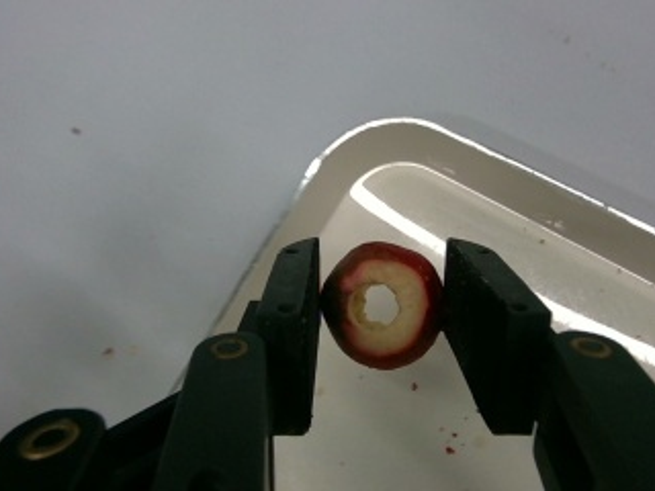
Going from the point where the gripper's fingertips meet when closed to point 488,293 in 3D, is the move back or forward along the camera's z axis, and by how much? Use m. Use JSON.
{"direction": "back", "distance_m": 0.037}

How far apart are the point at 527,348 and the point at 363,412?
8.5 cm

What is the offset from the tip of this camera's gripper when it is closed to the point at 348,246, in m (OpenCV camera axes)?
(-0.006, -0.006, 0.042)

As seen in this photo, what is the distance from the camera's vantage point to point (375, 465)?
0.138 meters

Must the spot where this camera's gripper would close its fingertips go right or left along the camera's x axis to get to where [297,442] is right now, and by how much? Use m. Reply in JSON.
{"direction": "left", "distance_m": 0.023}

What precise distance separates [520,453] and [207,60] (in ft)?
0.613

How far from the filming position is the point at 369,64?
0.547ft

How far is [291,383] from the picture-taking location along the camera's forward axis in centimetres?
7.2

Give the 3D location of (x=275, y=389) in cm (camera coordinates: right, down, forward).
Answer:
(-0.8, 2.3, 7.2)

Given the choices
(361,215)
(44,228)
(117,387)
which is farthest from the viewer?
(44,228)

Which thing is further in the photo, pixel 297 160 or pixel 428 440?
pixel 297 160

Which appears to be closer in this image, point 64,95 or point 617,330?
point 617,330

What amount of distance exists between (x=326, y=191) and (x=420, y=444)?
0.285 feet

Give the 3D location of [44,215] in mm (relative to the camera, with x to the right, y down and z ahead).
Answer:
(-127, -13, 203)

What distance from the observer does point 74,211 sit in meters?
0.198

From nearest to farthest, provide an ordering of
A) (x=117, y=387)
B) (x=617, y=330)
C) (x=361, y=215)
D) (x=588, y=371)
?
(x=588, y=371) → (x=617, y=330) → (x=361, y=215) → (x=117, y=387)

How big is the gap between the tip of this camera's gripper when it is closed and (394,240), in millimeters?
39

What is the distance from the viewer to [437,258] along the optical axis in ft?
0.472

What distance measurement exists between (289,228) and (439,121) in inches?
2.52

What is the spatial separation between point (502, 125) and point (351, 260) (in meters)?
0.091

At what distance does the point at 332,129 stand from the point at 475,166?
5.7 cm

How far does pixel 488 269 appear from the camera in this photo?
81 mm

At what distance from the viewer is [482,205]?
142 mm

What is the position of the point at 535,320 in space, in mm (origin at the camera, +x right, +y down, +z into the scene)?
(32, 11, 67)

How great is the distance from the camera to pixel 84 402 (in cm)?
17.9

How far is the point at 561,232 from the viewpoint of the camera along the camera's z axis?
13.2 cm

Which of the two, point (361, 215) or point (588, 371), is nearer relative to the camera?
point (588, 371)
